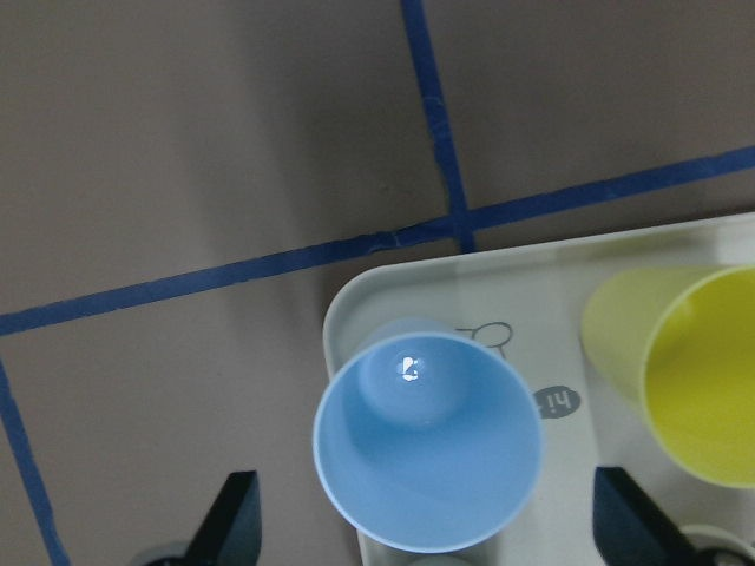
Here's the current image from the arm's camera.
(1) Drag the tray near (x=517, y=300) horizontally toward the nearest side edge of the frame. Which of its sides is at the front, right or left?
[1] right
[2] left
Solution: 1
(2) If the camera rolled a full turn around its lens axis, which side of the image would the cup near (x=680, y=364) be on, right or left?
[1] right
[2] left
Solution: 1
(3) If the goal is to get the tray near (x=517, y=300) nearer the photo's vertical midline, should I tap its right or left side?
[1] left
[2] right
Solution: 2
